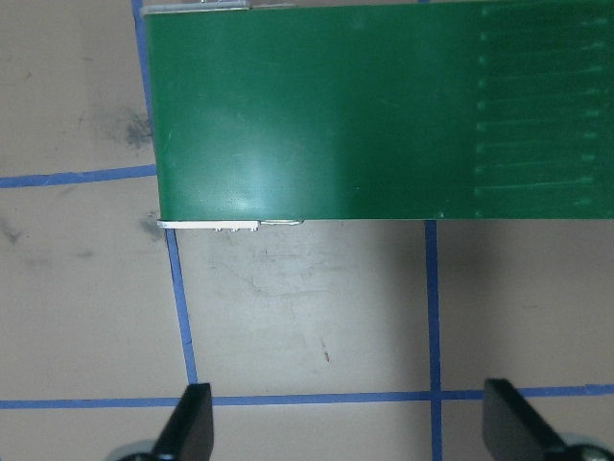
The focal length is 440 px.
Who's closer to the camera, the spot at (158, 335) or the spot at (217, 133)? Use a full sentence.

Measured from the camera, the closer of the spot at (158, 335) and the spot at (217, 133) is the spot at (217, 133).

How far is the spot at (222, 336) from the spot at (35, 191) in cm? Use a full sentence.

The real-world distance between the spot at (222, 336) and the spot at (35, 191) is approximately 22.7 cm.

Camera distance of the spot at (222, 336) in cm? Use a full sentence.

The distance between the lens and the spot at (222, 336) is 43.7 cm.

